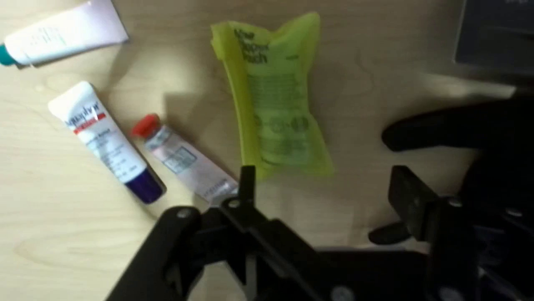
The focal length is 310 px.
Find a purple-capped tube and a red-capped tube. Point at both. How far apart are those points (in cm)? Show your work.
Purple-capped tube: pixel (110, 144), depth ≈ 18.5 cm
Red-capped tube: pixel (189, 161), depth ≈ 19.7 cm
Difference in the image plane ≈ 4.6 cm
Depth difference = 19.7 - 18.5 = 1.2 cm
Total distance = sqrt(difference in the image plane^2 + depth difference^2) = sqrt(4.6^2 + 1.2^2) = 4.8 cm
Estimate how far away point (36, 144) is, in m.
0.20
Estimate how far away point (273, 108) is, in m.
0.18
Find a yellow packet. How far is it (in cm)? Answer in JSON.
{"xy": [278, 96], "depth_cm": 17.6}
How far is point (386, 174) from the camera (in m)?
0.21
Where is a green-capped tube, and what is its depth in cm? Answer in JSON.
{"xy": [66, 33], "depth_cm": 17.0}
